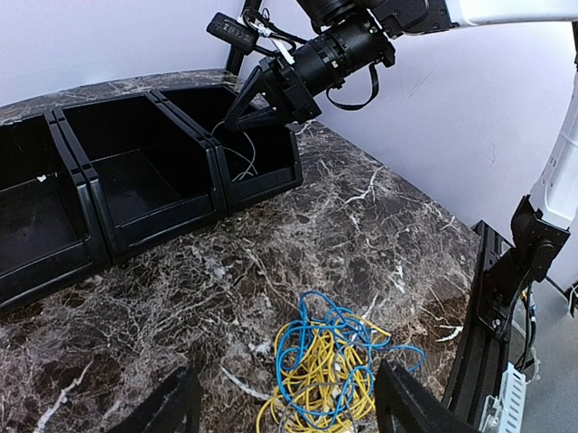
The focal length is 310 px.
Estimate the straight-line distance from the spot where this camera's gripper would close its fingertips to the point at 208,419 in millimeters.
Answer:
131

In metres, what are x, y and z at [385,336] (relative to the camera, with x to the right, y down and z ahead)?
(0.102, 0.117, 0.277)

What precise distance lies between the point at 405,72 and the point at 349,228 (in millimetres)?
382

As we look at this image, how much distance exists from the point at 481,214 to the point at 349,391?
1.683 ft

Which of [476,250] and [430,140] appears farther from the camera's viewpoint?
[430,140]

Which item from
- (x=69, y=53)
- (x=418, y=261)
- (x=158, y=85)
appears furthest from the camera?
(x=158, y=85)

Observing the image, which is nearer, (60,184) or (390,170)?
(60,184)

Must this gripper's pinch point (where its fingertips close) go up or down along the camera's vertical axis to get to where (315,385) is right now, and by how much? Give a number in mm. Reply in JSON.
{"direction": "down", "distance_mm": 77}

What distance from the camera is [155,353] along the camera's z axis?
201mm

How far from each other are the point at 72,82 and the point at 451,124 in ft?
2.416

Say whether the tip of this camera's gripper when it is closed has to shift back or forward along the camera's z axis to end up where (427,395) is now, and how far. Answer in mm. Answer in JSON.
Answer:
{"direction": "back", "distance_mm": 27}

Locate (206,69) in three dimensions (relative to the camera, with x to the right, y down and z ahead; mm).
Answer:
(-183, -363, 682)

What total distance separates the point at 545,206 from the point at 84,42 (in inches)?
30.05

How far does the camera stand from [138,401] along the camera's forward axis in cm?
16.9

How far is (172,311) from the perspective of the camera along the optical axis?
0.231 metres

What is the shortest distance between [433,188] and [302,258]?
42.0cm

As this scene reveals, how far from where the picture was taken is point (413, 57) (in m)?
0.520

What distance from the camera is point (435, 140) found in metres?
0.560

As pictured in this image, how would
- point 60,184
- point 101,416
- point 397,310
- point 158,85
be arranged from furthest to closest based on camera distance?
point 158,85, point 397,310, point 60,184, point 101,416

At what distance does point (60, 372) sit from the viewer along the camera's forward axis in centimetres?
16.0

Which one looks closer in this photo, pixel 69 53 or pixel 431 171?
pixel 69 53

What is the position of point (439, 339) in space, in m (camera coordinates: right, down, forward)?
(0.174, 0.134, 0.293)

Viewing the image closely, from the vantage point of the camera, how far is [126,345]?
7.73 inches

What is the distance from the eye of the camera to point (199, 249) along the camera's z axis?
287 mm

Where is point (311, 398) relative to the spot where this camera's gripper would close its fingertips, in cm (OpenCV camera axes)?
(2.0, 8.5, 11.8)

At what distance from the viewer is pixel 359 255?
1.162 ft

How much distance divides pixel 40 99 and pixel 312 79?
1.469 feet
